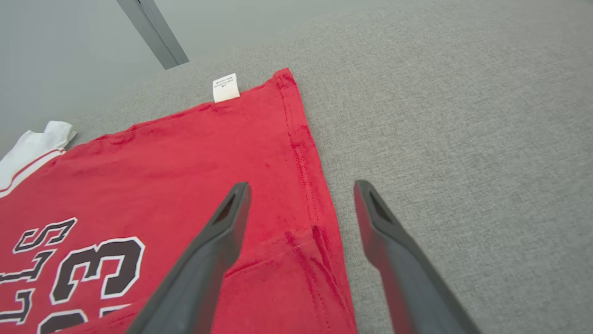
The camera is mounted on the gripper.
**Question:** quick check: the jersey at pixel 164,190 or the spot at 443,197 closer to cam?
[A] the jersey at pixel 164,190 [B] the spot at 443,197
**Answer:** [B]

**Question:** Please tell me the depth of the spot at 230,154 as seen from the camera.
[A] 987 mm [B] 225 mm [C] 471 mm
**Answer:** [B]

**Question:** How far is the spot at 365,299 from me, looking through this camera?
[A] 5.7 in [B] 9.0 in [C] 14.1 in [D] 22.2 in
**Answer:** [A]

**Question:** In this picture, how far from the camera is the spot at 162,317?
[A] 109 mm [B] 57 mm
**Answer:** [B]

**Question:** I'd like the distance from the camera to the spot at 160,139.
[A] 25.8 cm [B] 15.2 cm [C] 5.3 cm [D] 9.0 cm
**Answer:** [A]

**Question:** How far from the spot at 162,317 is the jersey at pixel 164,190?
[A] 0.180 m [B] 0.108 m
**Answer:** [A]

